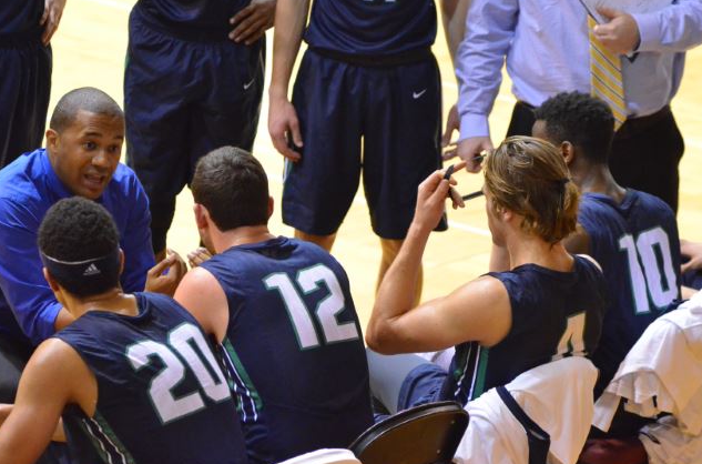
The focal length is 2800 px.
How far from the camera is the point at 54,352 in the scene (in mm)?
6464

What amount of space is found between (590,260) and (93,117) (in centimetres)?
192

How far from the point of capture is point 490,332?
24.1ft

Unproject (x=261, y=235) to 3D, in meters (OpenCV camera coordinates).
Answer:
(-0.25, 0.01, 7.78)

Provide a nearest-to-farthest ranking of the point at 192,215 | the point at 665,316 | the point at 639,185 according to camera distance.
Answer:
the point at 665,316
the point at 639,185
the point at 192,215

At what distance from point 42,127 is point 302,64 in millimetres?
1355

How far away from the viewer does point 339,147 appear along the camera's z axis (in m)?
10.8

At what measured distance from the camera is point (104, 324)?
6664 mm

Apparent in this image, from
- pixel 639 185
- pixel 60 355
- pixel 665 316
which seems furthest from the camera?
pixel 639 185

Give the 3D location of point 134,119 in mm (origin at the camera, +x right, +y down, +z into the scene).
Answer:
(-873, -455, 11310)

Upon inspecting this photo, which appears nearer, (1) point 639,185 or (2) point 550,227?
(2) point 550,227

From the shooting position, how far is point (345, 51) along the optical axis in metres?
10.7

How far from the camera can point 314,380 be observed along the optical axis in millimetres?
7225

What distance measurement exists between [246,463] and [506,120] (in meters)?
10.9

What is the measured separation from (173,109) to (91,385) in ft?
15.4

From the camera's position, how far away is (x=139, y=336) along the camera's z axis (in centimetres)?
670

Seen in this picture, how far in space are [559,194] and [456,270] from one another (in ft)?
19.8

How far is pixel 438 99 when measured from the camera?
1102 centimetres

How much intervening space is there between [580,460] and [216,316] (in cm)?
141

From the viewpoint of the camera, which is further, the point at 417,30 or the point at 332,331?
the point at 417,30

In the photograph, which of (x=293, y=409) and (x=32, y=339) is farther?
(x=32, y=339)

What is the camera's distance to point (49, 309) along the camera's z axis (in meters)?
8.50

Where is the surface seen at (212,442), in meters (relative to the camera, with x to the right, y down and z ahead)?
(-0.34, 0.51, 6.81)
